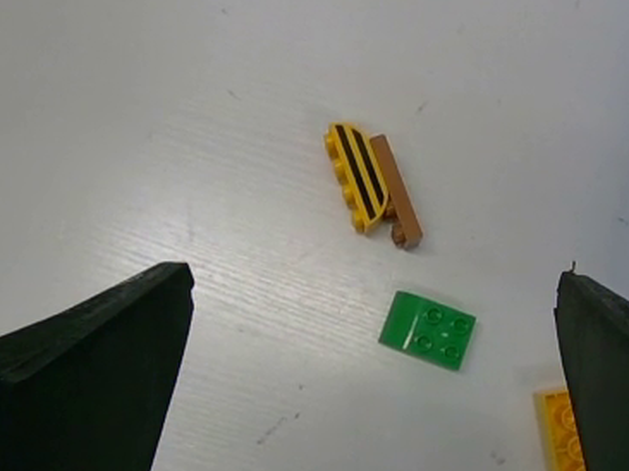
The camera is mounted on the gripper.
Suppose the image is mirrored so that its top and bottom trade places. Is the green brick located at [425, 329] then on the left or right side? right
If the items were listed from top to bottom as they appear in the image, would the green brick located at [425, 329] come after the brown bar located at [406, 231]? yes
